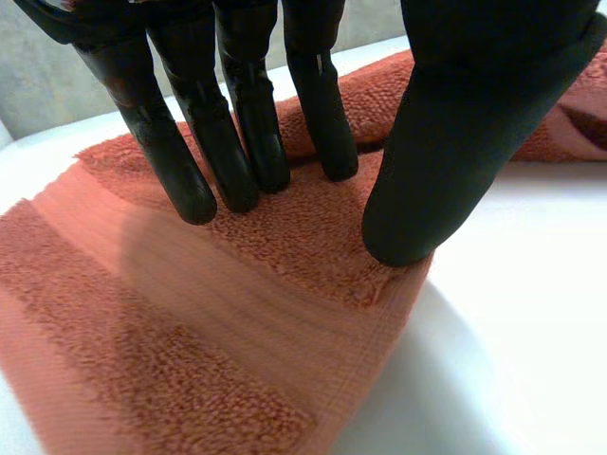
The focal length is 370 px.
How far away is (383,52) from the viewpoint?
0.599 meters

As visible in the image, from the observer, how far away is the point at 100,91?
0.600m

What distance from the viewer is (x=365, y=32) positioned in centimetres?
65.4

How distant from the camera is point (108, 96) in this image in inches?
23.91

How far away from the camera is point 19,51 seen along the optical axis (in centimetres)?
55.4

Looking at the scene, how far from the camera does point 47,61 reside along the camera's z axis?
1.858 ft
